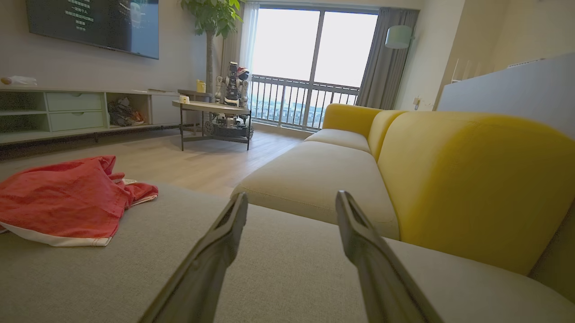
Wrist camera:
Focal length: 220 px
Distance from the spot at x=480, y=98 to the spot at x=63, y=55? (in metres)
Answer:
~3.058 m
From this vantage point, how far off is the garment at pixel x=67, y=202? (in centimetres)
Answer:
Approximately 35.8 cm.
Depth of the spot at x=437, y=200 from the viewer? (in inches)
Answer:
Roughly 22.4 in.
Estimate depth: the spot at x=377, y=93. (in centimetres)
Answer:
345.3 cm from the camera.
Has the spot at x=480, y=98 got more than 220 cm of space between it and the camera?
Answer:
no
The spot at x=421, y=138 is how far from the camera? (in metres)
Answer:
Roughly 0.765 m from the viewpoint.
